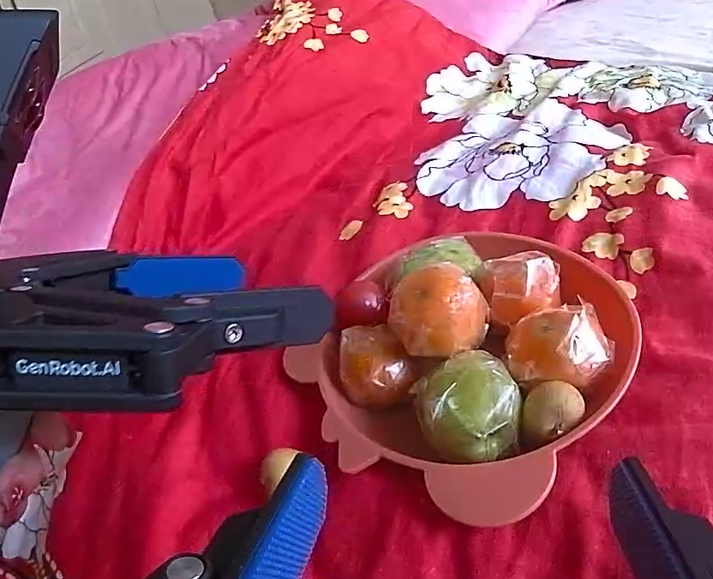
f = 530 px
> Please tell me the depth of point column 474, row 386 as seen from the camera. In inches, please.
7.1 in.
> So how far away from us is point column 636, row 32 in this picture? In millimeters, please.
600 mm.
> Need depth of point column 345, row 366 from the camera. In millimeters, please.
232 mm.
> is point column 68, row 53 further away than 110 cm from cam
Yes.
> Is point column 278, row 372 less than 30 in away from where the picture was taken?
Yes.
